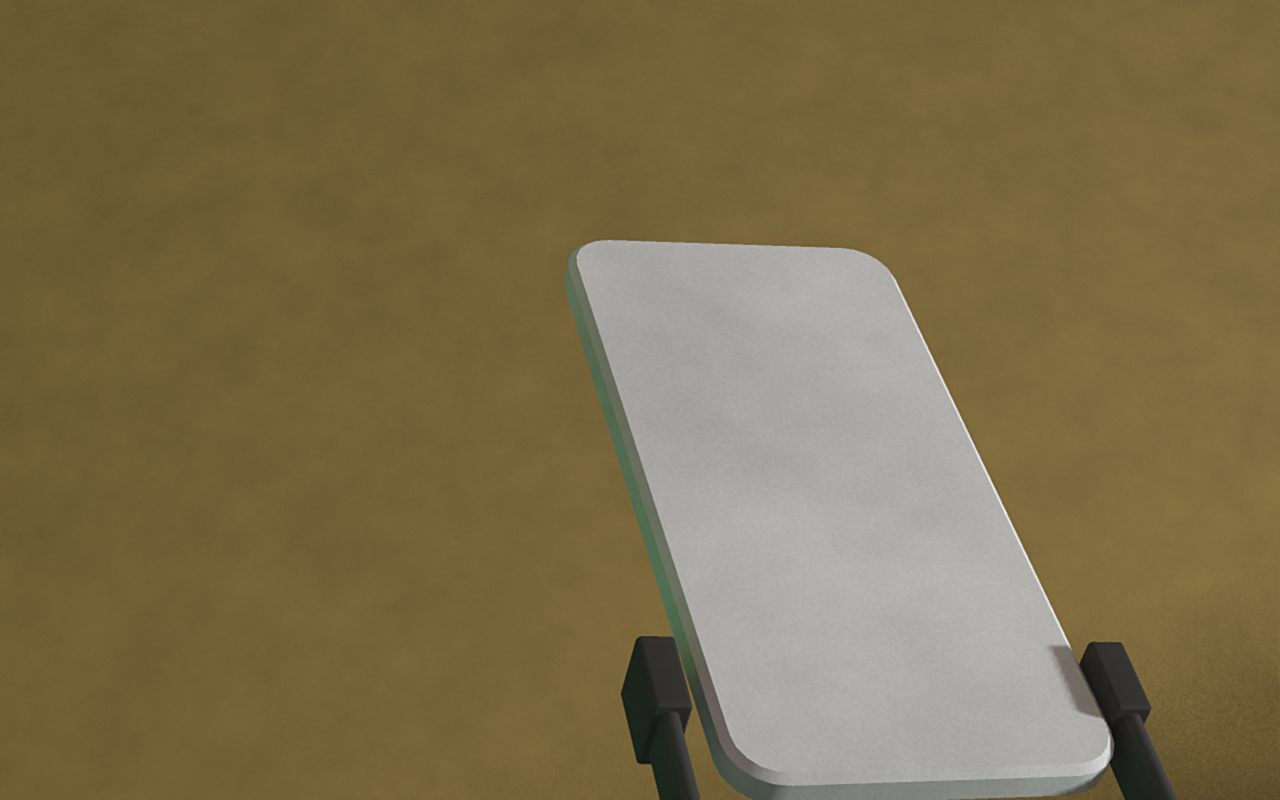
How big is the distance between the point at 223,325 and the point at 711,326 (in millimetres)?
1419

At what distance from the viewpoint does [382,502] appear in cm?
177.6

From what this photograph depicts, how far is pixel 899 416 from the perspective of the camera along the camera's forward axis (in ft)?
1.612

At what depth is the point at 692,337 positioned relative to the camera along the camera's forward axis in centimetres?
49.8

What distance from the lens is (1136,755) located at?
0.430 metres

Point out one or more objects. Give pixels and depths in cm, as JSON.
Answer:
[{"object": "phone", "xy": [826, 531], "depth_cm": 45.9}]

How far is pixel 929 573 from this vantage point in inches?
17.96

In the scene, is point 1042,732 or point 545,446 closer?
point 1042,732

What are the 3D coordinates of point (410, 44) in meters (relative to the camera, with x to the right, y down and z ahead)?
(-0.193, -0.299, 2.067)

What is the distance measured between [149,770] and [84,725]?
0.197 feet

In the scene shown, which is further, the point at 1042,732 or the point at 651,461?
the point at 651,461

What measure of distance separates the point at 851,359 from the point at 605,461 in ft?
4.248

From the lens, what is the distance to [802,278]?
52.2 centimetres

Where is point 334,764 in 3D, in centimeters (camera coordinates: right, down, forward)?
(-20.4, 24.4, 164.4)

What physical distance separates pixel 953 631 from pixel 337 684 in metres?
1.274

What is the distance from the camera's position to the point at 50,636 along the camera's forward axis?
1.710 m

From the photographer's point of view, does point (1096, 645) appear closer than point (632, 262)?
Yes

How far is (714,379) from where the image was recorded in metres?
0.489
